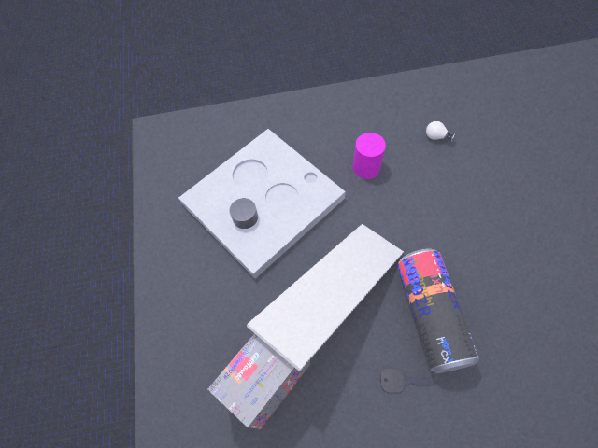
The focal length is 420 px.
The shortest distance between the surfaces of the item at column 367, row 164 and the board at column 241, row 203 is 0.04 metres.
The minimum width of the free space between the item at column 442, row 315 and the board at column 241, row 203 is 0.12 metres.
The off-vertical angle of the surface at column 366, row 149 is 89°.
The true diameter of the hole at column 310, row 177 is 0.02 metres.
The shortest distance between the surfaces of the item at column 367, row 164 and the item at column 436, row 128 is 0.08 metres.
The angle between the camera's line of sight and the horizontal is 63°.
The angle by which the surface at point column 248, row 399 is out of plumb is 90°.
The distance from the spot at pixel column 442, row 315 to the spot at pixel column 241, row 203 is 0.28 metres.
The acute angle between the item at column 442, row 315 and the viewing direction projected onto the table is 6°.
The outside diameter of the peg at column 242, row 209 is 0.03 metres.
